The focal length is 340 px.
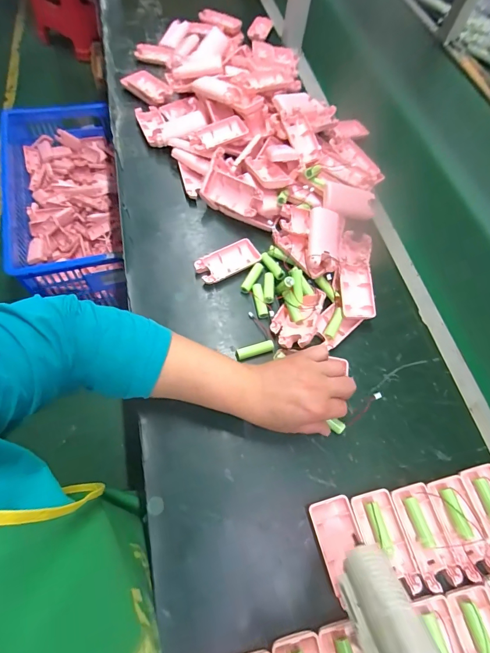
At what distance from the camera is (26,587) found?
0.623ft

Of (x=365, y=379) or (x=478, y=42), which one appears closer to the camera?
(x=365, y=379)

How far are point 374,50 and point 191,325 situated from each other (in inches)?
42.17

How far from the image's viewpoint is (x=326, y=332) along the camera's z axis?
459 millimetres

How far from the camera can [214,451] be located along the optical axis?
15.27 inches

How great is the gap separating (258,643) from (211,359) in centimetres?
27.2

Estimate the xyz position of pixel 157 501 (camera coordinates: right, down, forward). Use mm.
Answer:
(-94, 189, 361)

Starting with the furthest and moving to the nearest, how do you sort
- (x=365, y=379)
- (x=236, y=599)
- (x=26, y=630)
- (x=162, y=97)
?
(x=162, y=97) > (x=365, y=379) > (x=236, y=599) > (x=26, y=630)

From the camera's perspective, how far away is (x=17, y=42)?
197.9 centimetres

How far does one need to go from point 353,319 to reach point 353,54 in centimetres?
99.0

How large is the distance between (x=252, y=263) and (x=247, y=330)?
105mm

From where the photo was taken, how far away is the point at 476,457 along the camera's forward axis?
1.342ft

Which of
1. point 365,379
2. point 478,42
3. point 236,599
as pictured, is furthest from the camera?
point 478,42

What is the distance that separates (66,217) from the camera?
1.093 meters

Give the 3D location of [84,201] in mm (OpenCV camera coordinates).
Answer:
(-524, -408, 1099)

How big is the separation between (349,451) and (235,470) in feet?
0.454

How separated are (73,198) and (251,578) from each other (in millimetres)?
1172

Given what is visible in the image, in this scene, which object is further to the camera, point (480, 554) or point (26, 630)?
point (480, 554)

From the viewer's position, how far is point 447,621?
0.330m

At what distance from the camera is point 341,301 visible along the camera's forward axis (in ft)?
1.530

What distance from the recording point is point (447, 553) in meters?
0.360

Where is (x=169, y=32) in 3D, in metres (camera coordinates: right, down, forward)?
(-0.167, -0.645, 0.737)

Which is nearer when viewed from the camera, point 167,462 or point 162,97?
point 167,462
